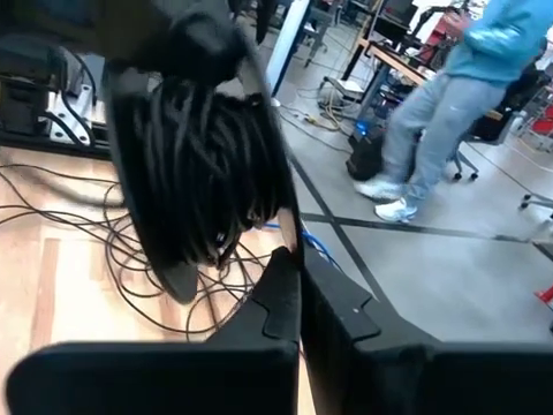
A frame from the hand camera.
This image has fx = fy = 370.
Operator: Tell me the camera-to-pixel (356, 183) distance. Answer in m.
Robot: 2.74
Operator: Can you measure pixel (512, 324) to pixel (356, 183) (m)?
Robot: 1.27
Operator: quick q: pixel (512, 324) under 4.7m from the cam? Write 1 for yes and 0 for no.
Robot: 1
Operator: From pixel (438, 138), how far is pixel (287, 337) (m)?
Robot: 2.50
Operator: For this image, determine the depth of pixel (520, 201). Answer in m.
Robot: 3.83
